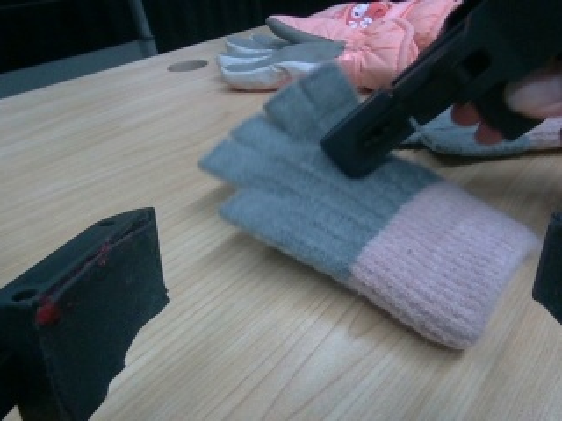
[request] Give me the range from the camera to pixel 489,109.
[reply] It's 0.147 m away.
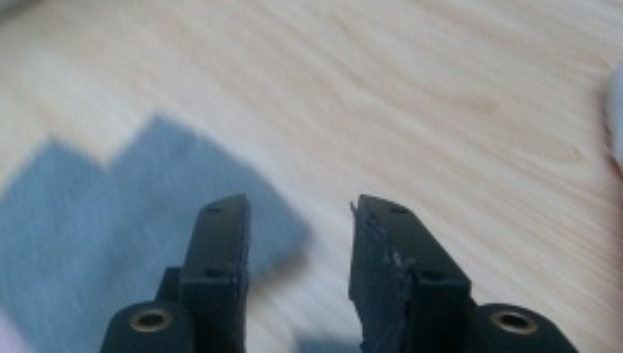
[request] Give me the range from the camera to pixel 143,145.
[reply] It's 0.215 m away.
